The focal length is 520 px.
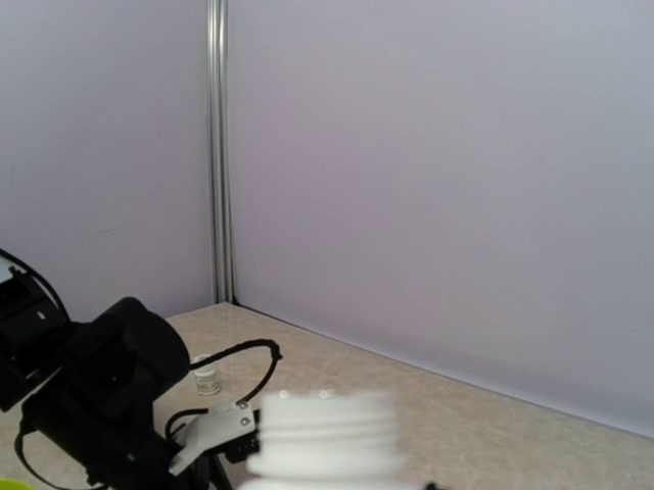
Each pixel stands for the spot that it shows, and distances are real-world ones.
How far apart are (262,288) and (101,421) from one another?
726mm

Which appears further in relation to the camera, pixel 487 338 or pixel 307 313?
pixel 307 313

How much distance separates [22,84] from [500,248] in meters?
0.78

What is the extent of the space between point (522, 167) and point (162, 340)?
0.51 metres

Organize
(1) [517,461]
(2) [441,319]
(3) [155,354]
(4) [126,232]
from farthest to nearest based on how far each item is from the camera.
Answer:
1. (4) [126,232]
2. (2) [441,319]
3. (1) [517,461]
4. (3) [155,354]

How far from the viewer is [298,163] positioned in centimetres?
92.7

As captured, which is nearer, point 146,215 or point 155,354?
point 155,354

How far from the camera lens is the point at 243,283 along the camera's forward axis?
3.591 ft

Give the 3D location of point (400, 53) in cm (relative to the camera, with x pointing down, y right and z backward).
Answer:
(-28.7, 11.7, -74.9)

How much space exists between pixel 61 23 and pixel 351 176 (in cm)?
55.3

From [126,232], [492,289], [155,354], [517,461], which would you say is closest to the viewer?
[155,354]

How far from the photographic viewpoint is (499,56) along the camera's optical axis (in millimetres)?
646

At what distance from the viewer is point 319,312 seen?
950mm

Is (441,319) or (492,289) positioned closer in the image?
(492,289)

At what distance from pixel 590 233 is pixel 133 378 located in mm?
544

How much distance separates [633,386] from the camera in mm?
586

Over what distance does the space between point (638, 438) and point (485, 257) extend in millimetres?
308

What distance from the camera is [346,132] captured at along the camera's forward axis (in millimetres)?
841

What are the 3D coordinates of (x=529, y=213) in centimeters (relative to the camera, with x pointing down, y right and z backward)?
(-4.1, 27.2, -65.4)

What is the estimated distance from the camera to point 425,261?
0.78 meters

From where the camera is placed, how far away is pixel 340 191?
0.87 metres

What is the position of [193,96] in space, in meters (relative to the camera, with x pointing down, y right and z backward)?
(-0.299, -0.257, -1.009)

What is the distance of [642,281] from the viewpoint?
566 mm
